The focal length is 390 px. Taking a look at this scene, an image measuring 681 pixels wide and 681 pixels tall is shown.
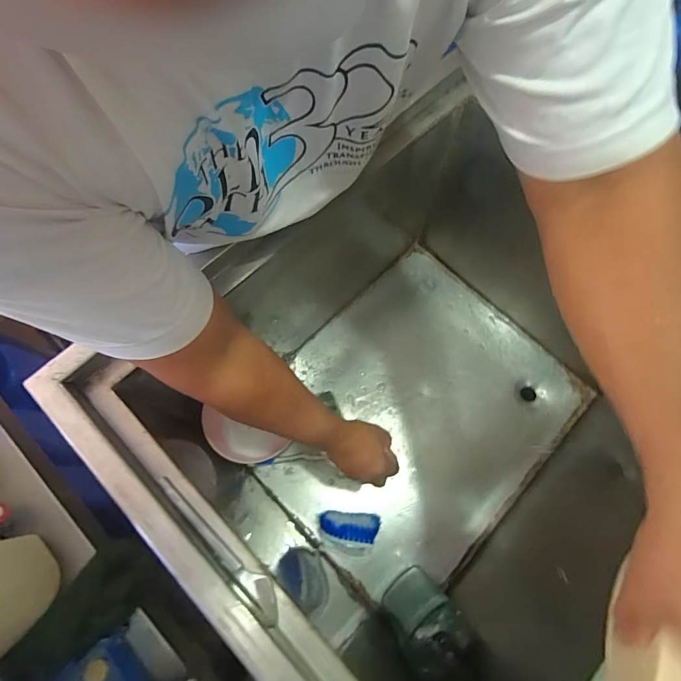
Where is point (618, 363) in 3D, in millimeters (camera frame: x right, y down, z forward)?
(178, 15, 252)

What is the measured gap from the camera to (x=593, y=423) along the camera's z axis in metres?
0.787

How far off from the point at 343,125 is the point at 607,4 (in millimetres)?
178

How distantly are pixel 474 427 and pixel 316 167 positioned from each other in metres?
0.622

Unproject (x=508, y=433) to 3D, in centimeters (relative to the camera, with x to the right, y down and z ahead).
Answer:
(34.1, 18.9, 79.7)

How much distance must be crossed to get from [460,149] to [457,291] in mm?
322

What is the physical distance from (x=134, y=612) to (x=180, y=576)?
29.2cm

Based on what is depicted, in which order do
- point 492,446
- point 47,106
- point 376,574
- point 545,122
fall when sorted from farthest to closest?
point 492,446
point 376,574
point 545,122
point 47,106

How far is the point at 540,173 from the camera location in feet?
0.851

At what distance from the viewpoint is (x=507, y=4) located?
211 millimetres

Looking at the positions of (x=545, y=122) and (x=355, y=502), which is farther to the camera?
(x=355, y=502)

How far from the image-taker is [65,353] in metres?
0.388

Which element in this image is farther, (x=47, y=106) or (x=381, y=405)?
(x=381, y=405)

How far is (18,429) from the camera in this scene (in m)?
0.632

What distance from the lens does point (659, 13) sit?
21.1cm

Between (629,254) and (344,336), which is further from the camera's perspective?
(344,336)

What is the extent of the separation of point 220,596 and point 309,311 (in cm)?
63.9

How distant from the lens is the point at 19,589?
48.2 cm

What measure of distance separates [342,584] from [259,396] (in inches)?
19.05

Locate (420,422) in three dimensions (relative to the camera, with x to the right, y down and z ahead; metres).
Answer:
(0.161, 0.165, 0.794)

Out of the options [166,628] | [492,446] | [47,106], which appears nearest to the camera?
[47,106]

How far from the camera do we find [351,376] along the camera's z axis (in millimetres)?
819

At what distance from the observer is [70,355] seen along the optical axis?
38.9 cm
